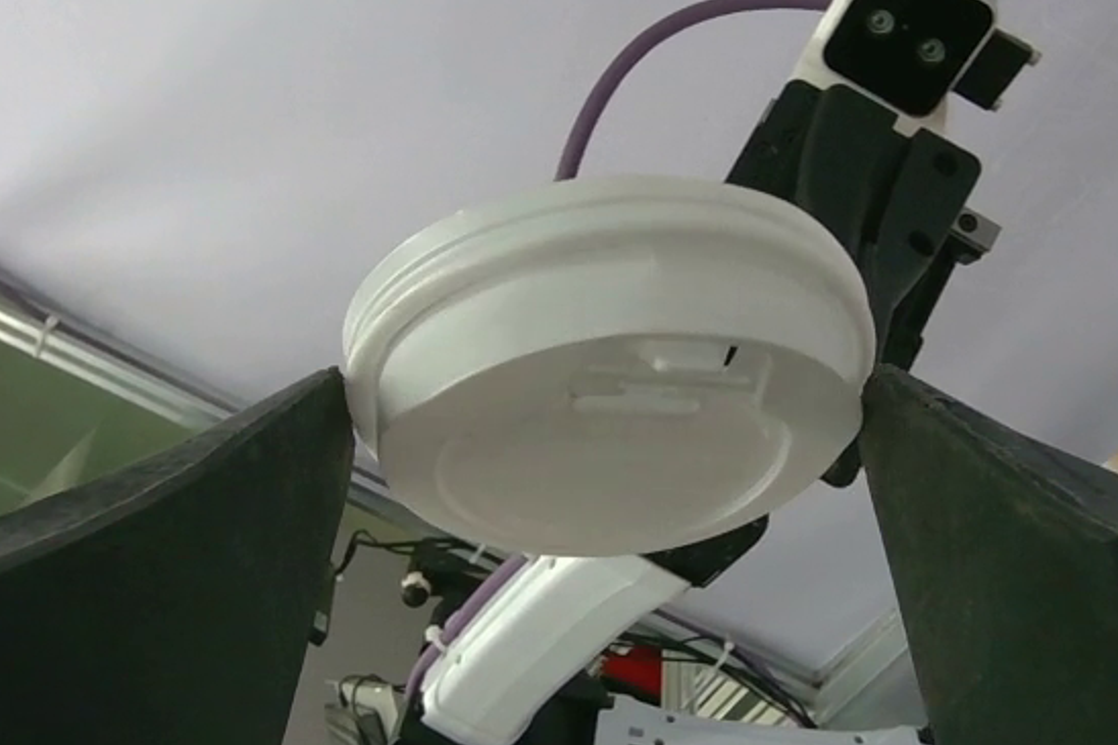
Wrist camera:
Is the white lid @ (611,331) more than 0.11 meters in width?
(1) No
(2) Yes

(1) No

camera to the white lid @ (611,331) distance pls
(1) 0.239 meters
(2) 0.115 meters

(2) 0.115 meters

